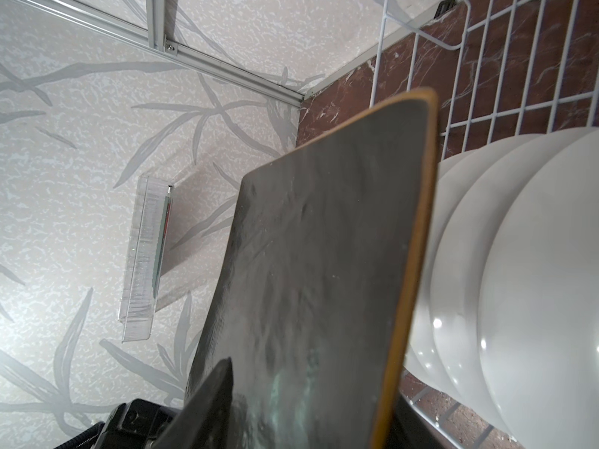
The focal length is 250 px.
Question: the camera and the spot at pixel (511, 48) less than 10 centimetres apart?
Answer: no

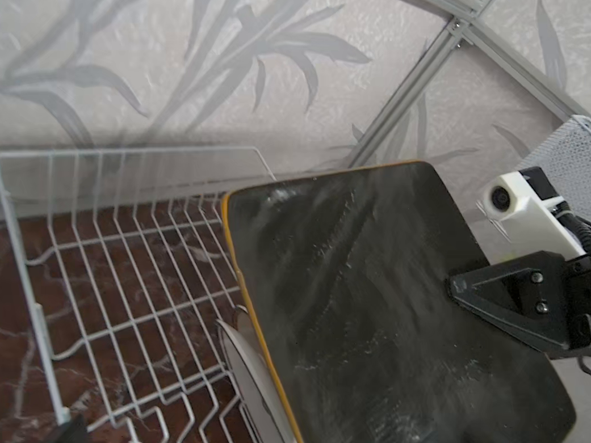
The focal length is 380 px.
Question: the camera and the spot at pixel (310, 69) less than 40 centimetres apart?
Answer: no

